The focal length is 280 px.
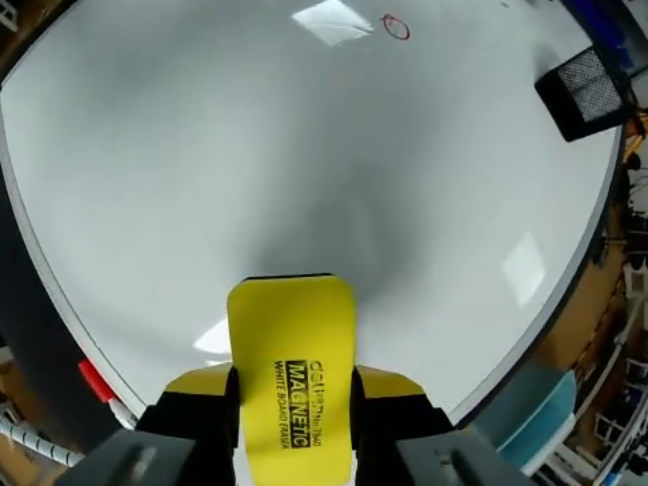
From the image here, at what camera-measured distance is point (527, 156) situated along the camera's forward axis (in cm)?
18.8

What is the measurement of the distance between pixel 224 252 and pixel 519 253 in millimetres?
217

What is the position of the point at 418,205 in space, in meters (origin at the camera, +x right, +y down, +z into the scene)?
(0.061, -0.024, 0.173)

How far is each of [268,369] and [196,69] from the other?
19.3 centimetres

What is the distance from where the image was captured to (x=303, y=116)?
16.4 cm

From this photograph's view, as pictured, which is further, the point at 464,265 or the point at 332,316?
the point at 464,265

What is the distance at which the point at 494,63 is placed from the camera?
18.7 cm

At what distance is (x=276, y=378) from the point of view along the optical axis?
9.1cm

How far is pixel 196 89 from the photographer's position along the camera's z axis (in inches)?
6.13

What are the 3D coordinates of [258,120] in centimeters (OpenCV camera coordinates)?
(-4.0, -7.7, 16.1)

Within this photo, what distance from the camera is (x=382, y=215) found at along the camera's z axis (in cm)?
17.0

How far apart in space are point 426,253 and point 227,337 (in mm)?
135

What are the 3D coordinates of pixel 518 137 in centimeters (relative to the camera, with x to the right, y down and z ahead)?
(16.9, -9.0, 18.7)

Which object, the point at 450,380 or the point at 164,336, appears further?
the point at 450,380

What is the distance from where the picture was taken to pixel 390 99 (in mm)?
172

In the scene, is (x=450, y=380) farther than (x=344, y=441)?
Yes

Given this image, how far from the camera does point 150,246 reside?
0.151m

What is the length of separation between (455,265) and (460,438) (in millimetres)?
140

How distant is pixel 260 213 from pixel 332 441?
12.5 centimetres

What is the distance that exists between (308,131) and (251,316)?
0.394 ft

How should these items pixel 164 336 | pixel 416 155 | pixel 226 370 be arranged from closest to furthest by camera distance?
1. pixel 226 370
2. pixel 164 336
3. pixel 416 155

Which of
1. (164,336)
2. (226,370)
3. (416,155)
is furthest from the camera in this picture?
(416,155)

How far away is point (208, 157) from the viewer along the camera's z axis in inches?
6.17
